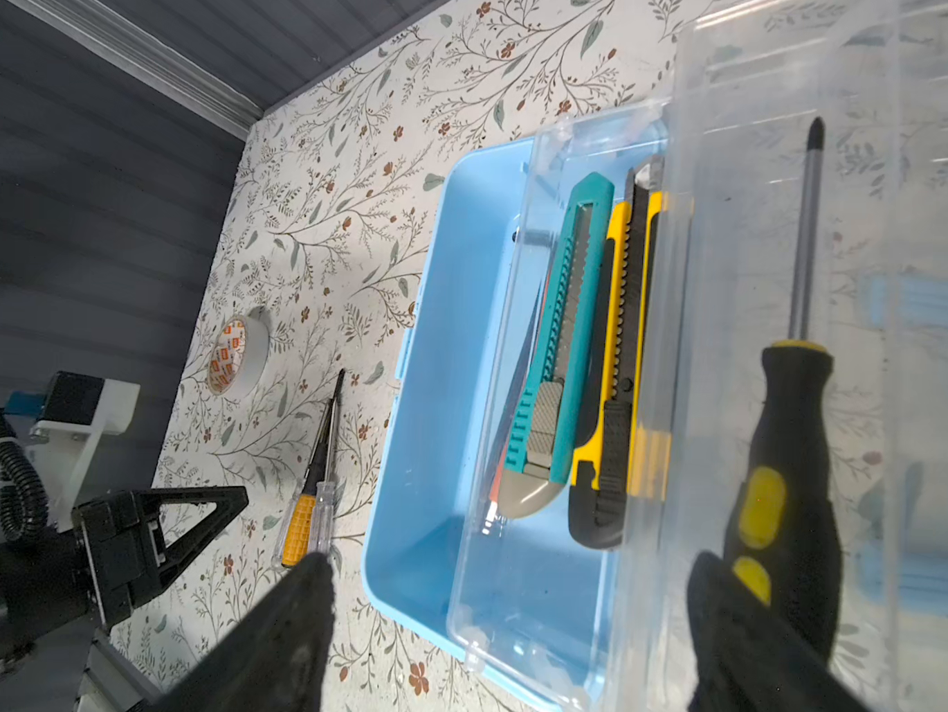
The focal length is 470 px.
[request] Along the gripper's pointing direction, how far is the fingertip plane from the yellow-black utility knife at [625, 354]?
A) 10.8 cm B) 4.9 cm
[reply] A
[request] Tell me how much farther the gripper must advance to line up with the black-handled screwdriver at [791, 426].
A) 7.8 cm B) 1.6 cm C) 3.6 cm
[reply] C
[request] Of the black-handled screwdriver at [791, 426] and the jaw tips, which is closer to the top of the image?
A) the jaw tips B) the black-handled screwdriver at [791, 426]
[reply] B
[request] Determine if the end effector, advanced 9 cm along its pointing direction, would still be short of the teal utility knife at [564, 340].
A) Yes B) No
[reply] A
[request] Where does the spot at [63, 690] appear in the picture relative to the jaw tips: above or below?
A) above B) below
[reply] B
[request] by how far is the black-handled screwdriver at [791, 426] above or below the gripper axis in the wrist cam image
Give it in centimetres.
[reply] Up 0.6 cm.
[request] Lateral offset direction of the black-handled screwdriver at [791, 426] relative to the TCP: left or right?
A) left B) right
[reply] B
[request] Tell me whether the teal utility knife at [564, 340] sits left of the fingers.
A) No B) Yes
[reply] A
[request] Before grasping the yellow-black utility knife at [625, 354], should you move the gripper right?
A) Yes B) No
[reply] A
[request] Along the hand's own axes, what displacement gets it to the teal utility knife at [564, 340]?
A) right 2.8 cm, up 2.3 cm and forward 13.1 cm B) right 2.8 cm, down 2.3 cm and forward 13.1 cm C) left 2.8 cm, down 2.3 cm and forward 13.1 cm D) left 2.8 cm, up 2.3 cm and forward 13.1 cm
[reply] B
